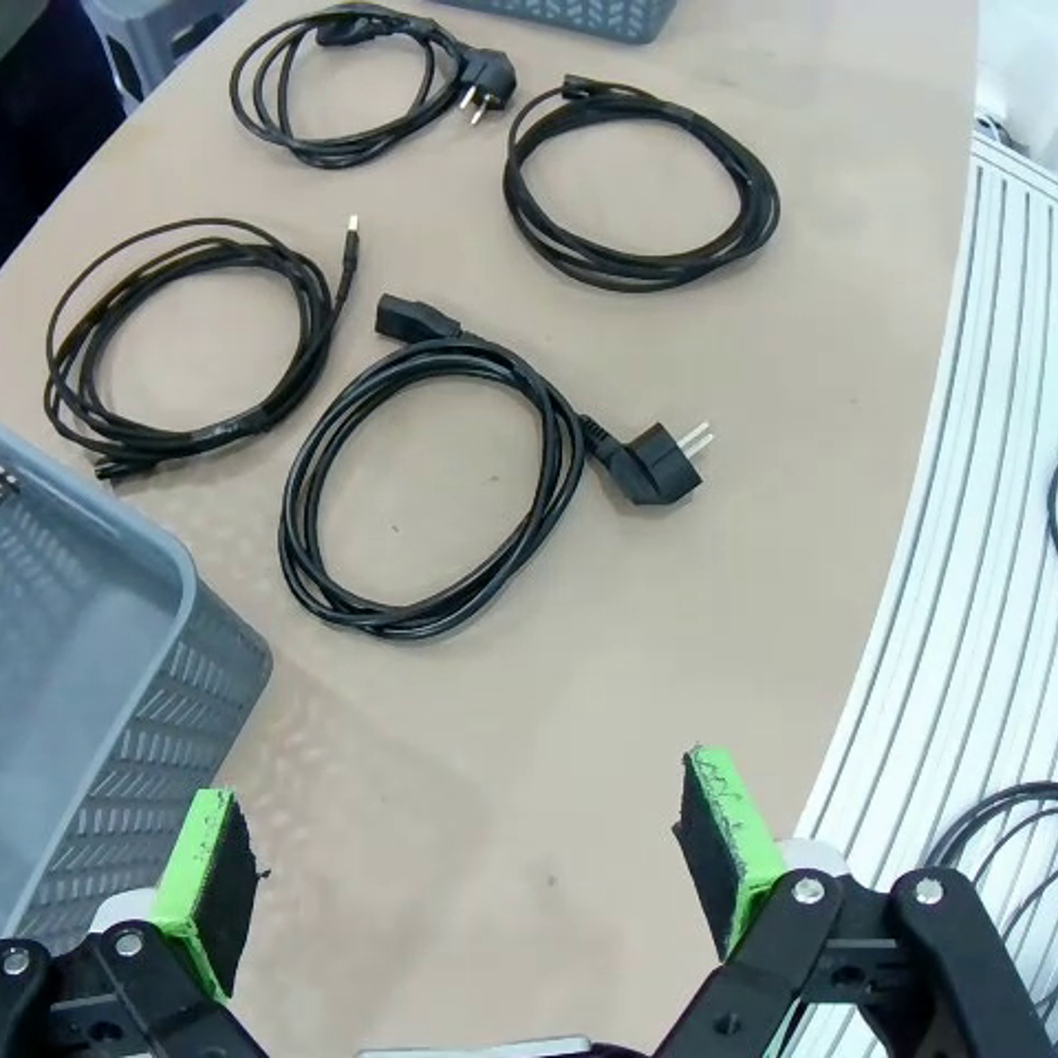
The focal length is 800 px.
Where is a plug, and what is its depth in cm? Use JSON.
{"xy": [653, 472], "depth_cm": 36.9}
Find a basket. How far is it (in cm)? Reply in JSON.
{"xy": [7, 682], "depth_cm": 38.3}
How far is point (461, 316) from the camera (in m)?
0.432
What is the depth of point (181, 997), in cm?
7.9
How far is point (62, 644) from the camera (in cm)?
38.9
